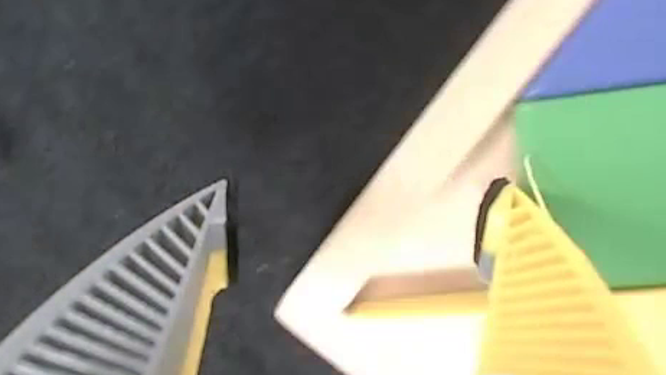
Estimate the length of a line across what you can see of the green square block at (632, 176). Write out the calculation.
Real span ≈ 3.6 cm
Endpoints: (625, 89), (642, 286)
Apparent span = √((642 − 625)² + (286 − 89)²) = 198 px
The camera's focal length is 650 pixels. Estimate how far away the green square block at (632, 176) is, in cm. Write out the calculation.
Distance = focal length × real span / apparent span = 650 × 3.6 / 198 = 11.8 cm
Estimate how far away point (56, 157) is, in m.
0.144
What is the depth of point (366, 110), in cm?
13.0
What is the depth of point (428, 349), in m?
0.131
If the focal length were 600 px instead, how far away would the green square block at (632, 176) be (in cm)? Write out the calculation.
Distance = focal length × real span / apparent span = 600 × 3.6 / 198 = 10.9 cm
